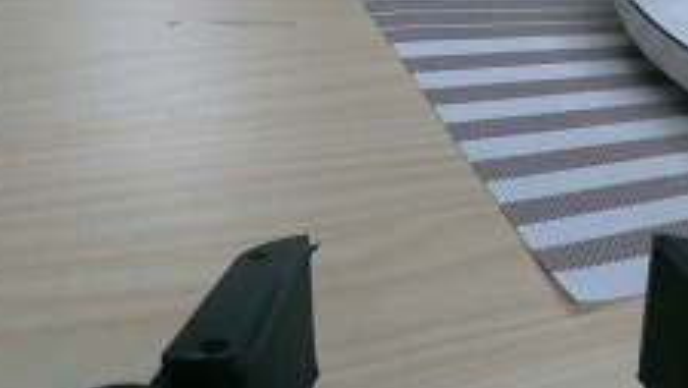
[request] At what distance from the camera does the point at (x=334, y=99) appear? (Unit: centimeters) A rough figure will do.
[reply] 26
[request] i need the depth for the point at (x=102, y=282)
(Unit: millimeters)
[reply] 187
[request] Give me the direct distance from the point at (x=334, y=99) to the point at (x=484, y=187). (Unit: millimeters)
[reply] 69
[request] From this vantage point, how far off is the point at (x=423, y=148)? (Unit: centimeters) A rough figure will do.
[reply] 25
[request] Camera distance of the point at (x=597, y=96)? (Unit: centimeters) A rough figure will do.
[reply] 29
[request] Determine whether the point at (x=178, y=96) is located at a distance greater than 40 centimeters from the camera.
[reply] Nope
